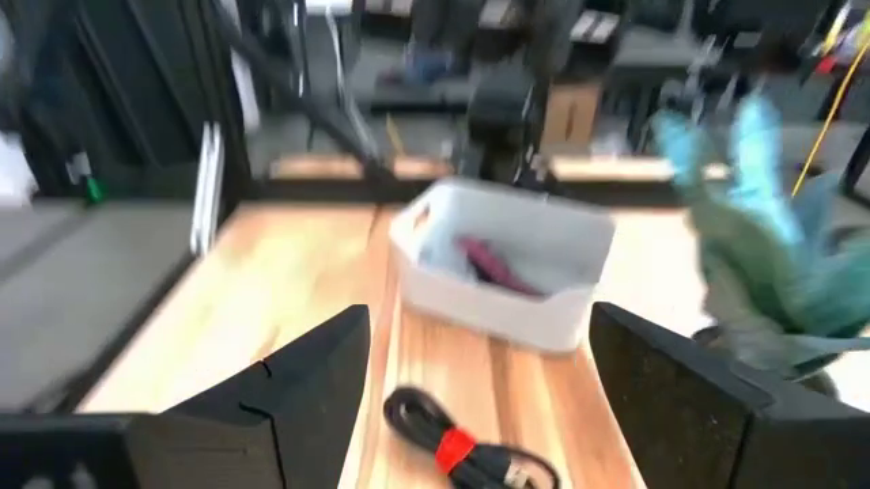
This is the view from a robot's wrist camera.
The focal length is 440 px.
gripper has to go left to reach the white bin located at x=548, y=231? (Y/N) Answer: N
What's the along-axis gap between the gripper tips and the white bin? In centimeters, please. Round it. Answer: 34
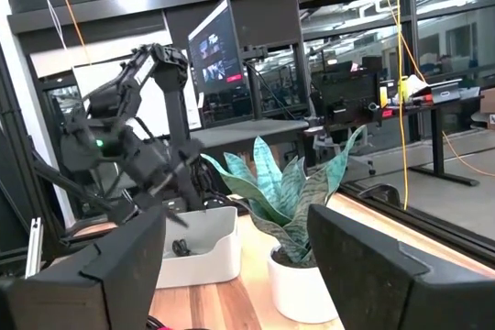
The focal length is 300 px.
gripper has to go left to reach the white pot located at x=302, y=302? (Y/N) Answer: N
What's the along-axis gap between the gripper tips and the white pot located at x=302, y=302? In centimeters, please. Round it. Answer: 18
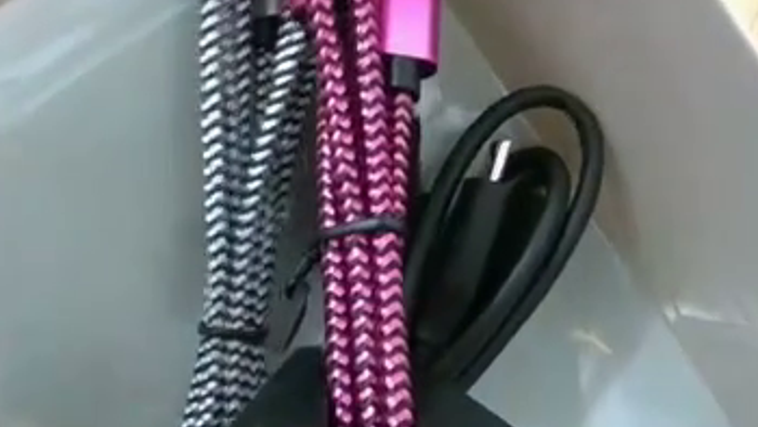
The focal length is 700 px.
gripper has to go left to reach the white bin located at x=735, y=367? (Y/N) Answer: N
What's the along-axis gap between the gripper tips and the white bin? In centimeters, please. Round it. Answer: 2
